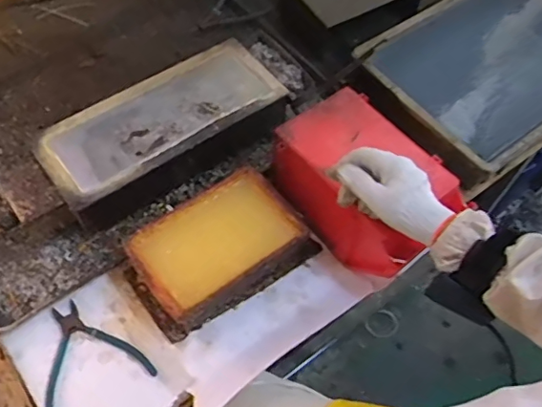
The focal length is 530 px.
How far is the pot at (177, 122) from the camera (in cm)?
77.3
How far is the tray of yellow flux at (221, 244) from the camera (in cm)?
68.8
